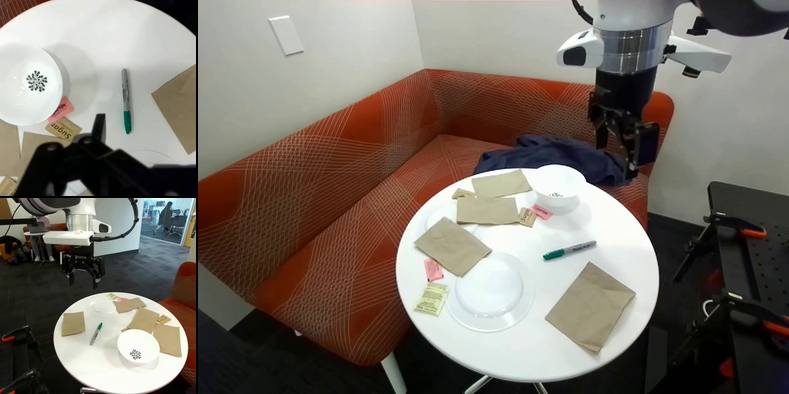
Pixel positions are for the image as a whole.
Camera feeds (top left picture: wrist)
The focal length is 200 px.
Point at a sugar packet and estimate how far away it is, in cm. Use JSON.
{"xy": [63, 129], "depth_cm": 42.5}
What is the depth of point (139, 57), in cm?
40.2
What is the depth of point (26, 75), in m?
0.408
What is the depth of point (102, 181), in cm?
9.7
